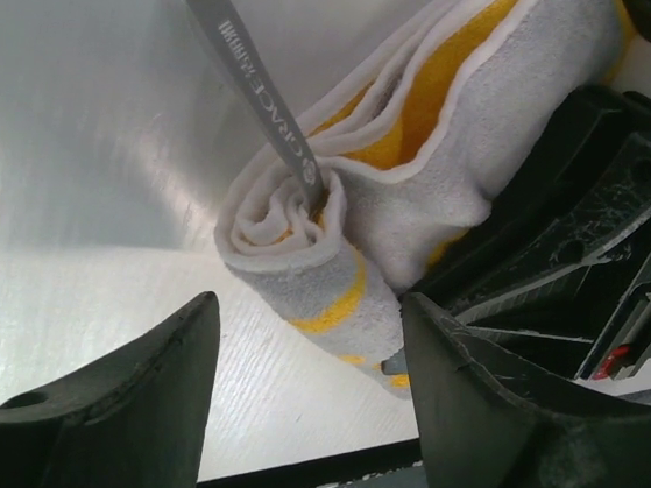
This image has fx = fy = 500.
am I lined up on the grey label at (219, 20) to within 5 cm
A) Yes B) No
=> B) No
Sighting down the gripper, is the towel at (424, 128) within 3 cm of that line?
A) Yes B) No
=> B) No
Where along the depth axis is the grey label at (219, 20), counting from the camera?
A) 11.9 cm B) 24.0 cm C) 16.9 cm D) 34.1 cm
=> A) 11.9 cm
